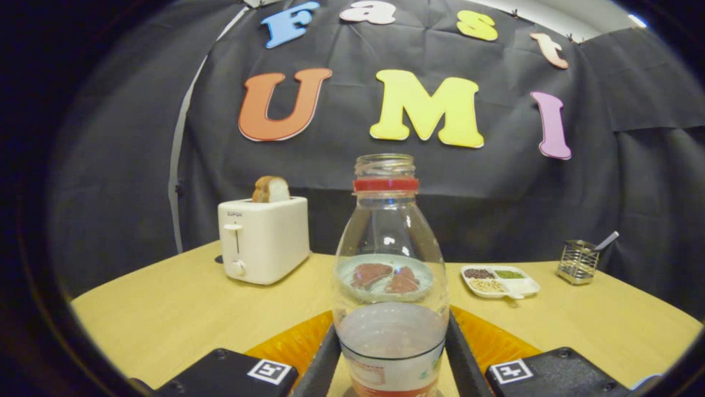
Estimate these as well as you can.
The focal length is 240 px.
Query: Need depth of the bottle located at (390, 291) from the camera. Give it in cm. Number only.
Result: 9.0
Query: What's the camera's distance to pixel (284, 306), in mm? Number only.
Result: 301
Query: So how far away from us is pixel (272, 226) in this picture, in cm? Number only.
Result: 39.2
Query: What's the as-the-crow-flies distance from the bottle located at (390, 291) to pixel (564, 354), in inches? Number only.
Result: 3.4
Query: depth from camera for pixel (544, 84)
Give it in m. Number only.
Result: 0.580
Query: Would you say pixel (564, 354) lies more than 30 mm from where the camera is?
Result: Yes.
